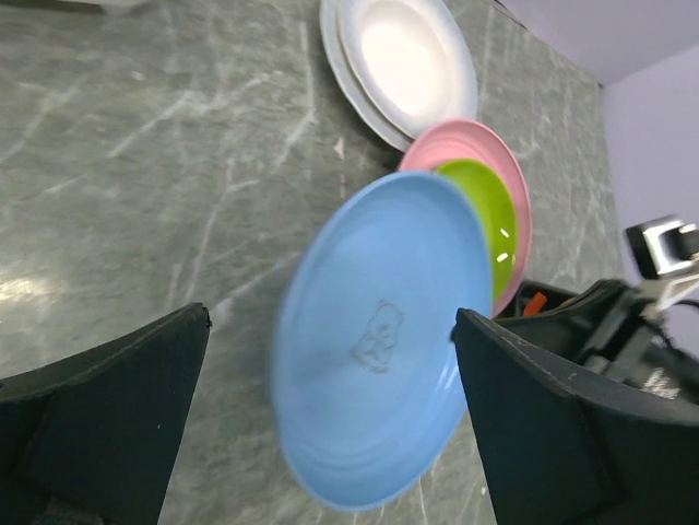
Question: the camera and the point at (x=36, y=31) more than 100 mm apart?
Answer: yes

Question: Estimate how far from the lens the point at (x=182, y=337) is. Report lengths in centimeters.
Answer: 12.6 cm.

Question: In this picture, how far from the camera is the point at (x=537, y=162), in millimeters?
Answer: The depth is 622 mm.

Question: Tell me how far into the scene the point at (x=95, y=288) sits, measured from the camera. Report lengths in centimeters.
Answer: Around 27.3 cm.

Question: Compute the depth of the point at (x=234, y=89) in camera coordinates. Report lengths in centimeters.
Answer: Maybe 35.1 cm.

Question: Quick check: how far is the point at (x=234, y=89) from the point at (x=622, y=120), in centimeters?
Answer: Looks like 76.9 cm.

